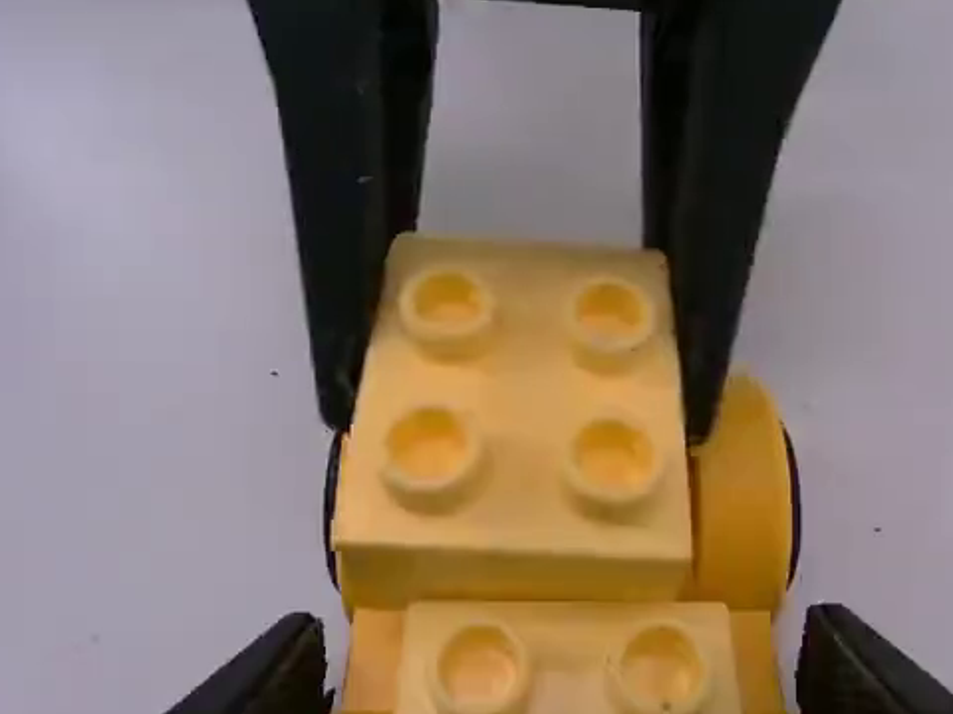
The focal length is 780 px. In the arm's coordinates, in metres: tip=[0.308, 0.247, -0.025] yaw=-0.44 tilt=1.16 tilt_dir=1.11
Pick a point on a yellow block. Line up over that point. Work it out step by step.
Yellow block: at (509, 423)
Where the gripper would land: (571, 655)
Gap right in the picture: about -0.007 m
Gap up in the picture: about 0.011 m
Picture right, in the arm's axes = (cos(yaw), sin(yaw)) = (cos(-0.44), sin(-0.44)) = (0.905, -0.426)
Picture up, in the arm's axes = (-sin(yaw), cos(yaw)) = (0.426, 0.905)
Move = gap right * picture right + gap up * picture up = -0.007 * (0.905, -0.426) + 0.011 * (0.426, 0.905) = (-0.002, 0.013) m
New position = tip + move = (0.308, 0.247) + (-0.002, 0.013) = (0.306, 0.260) m
Distance to move = sqrt((-0.002)^2 + 0.013^2) = 0.013 m
Already lined up (within 0.02 m)? 0.013 < 0.02, so yes
